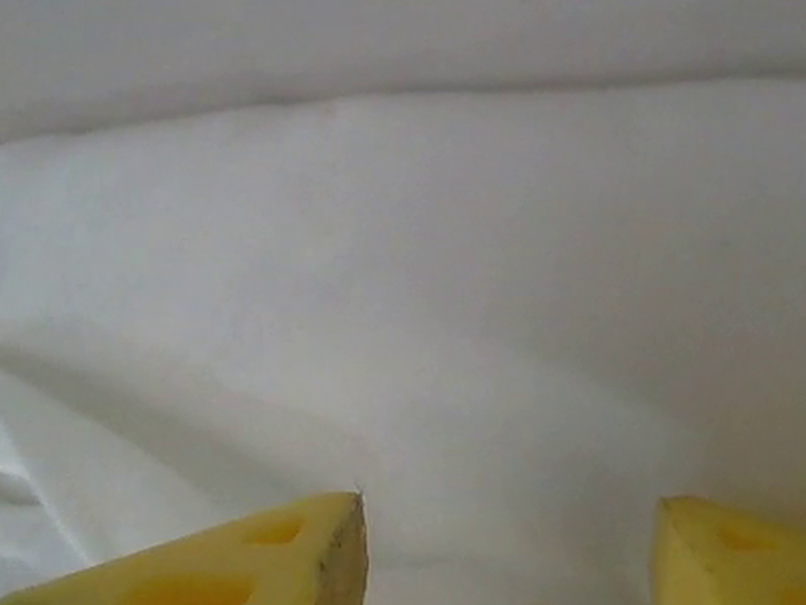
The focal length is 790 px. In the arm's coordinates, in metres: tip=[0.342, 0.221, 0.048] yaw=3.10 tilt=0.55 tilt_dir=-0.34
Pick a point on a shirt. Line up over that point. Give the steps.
Shirt: at (563, 307)
Going straight down, the gripper lands at: (608, 423)
Error right in the picture ≈ -0.008 m
Error up in the picture ≈ 0.017 m
Picture right, in the arm's axes = (cos(yaw), sin(yaw)) = (cos(3.10), sin(3.10)) = (-0.999, 0.042)
Picture up, in the arm's axes = (-sin(yaw), cos(yaw)) = (-0.042, -0.999)
Move = error right · picture right + error up · picture up = -0.008 · (-0.999, 0.042) + 0.017 · (-0.042, -0.999) = (0.007, -0.017) m
Goal = tip + move = (0.342, 0.221) + (0.007, -0.017) = (0.349, 0.204) m
Distance to move = √(0.007² + (-0.017)²) = 0.018 m
Lined up already (within 0.02 m)? 0.018 < 0.02, so yes
